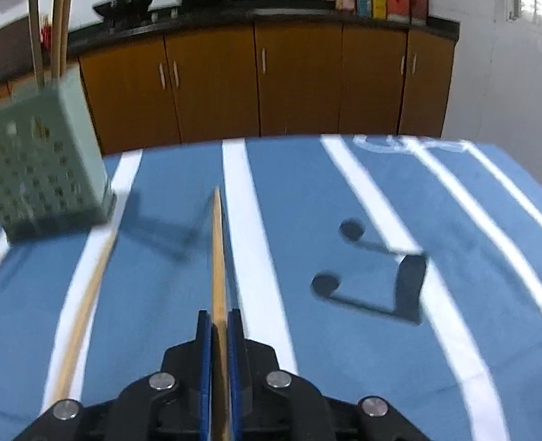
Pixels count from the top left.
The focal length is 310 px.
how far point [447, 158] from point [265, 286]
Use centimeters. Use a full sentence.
In the real scene, point [447, 158] and point [265, 286] are separated by 35.1 cm, point to point.
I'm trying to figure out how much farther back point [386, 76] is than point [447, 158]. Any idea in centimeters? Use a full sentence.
Along the optical axis, point [386, 76] is offset behind point [447, 158] by 101.7 cm.
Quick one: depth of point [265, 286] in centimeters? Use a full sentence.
Point [265, 286] is at a depth of 21.5 cm.
